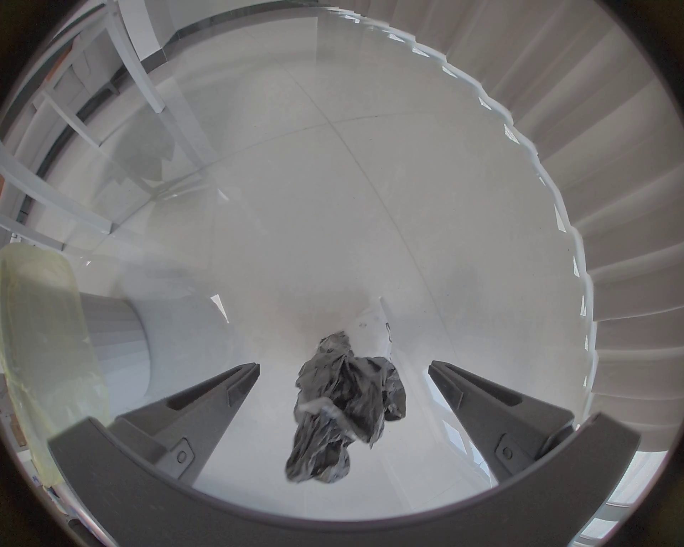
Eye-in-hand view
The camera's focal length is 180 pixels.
Looking at pixel (460,162) and pixel (324,168), what sits nearer the lens is pixel (324,168).
As far as I can tell, pixel (240,151) is 10in from the camera.
Pixel (203,268) sits 9in from the camera.
The depth of pixel (482,350) is 10in.
Relative to the camera, pixel (306,346) sits at a depth of 9in.
